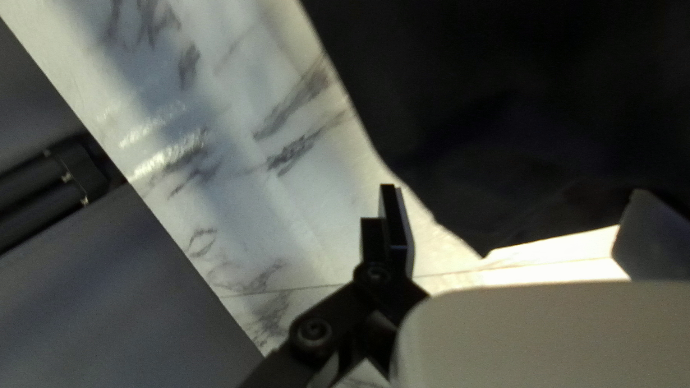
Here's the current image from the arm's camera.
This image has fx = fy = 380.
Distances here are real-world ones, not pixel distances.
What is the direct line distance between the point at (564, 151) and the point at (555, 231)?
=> ~4.7 cm.
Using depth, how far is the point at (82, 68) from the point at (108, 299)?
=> ~18.2 cm.
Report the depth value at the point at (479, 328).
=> ~7.4 cm.
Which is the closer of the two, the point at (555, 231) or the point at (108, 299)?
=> The point at (555, 231).
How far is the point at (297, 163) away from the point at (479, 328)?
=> ~17.7 cm.
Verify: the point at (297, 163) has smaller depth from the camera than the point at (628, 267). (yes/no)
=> No.
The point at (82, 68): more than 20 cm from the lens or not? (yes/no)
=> Yes.
